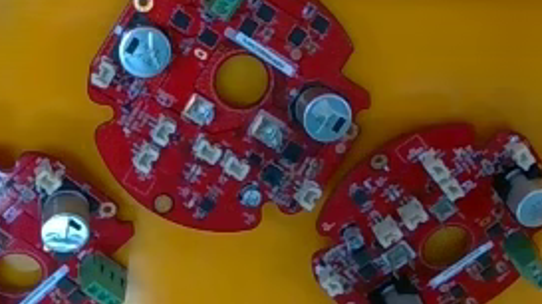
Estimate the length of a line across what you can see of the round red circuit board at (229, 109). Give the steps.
Actual size ≈ 8.6 cm
Opposite edges: (114, 109), (362, 109)
Size in pixels = 362 − 114 = 248 px
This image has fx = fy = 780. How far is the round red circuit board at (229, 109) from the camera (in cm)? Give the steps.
Distance from the camera = focal length × actual size / size in pixels = 780 × 8.6 / 248 = 27.0 cm
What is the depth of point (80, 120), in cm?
27.2
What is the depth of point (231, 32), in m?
0.26
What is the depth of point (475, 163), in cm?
27.5
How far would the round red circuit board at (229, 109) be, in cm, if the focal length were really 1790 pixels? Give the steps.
Distance from the camera = focal length × actual size / size in pixels = 1790 × 8.6 / 248 = 62.1 cm
